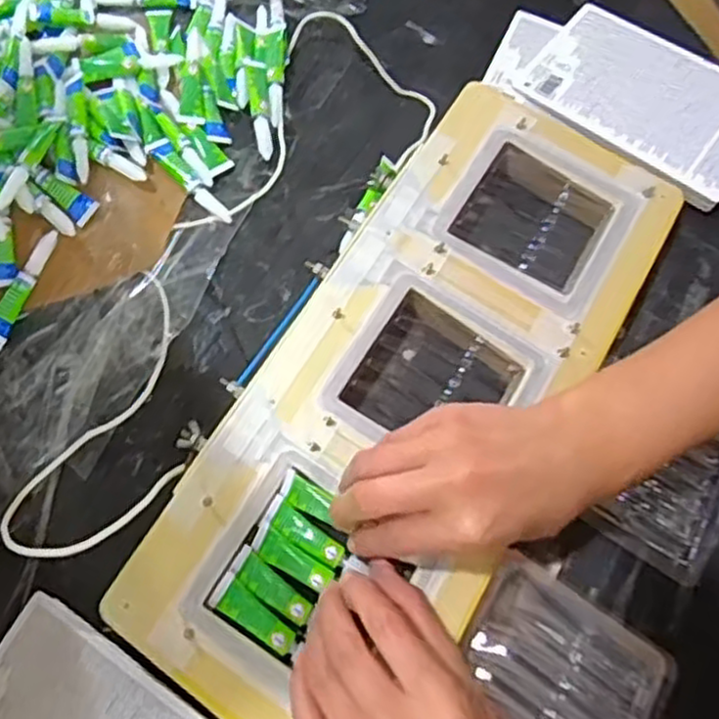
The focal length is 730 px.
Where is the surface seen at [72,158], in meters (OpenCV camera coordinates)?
(-0.205, -0.142, 0.483)

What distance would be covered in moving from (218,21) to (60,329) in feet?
0.91

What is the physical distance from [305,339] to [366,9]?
0.30 m

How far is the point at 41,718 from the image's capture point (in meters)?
0.41

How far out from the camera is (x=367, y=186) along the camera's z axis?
1.707ft

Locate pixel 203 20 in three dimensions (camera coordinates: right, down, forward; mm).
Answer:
(-125, -275, 544)

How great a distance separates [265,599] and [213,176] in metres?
0.28

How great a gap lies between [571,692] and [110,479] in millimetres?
287

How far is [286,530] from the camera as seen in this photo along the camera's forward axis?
0.43 m

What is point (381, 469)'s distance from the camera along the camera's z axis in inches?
14.79

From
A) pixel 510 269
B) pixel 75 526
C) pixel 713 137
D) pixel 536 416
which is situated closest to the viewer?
pixel 536 416

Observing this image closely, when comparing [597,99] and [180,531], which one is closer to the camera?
[180,531]

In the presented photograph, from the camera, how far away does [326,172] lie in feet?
1.73

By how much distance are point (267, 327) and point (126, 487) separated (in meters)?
0.14

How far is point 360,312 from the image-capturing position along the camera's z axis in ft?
1.52

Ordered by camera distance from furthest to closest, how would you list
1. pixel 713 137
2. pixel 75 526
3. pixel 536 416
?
pixel 713 137
pixel 75 526
pixel 536 416

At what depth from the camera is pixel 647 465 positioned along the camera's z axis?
0.39m

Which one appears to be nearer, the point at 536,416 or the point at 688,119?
the point at 536,416

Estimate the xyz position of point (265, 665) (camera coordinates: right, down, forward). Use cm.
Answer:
(-5.2, 15.6, 40.6)

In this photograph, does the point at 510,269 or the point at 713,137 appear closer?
the point at 510,269

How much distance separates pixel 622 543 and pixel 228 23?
1.499ft

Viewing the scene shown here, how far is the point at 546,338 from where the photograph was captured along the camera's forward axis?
47.6 centimetres

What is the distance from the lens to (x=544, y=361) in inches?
18.53
